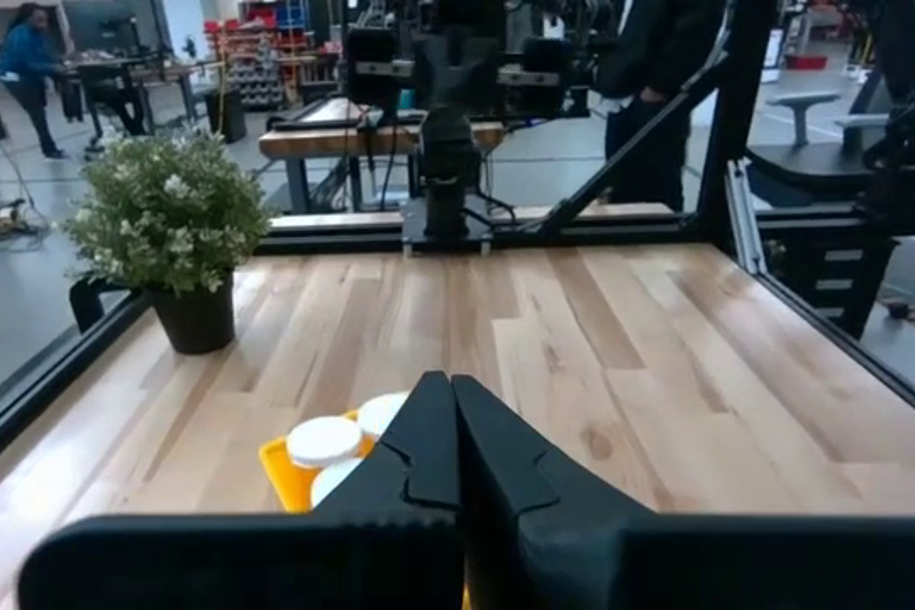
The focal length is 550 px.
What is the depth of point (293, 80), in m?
4.64
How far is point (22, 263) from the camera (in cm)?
314.6
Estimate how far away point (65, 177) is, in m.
4.01
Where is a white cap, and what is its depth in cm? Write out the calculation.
Position in the image: (324, 439)
Endpoints: (288, 453), (360, 429)
Apparent span = √((360 − 288)² + (453 − 429)²) = 76 px
True span ≈ 4.4 cm
Depth = focal length × true span ÷ apparent span = 550 × 4.4 ÷ 76 = 31.8 cm
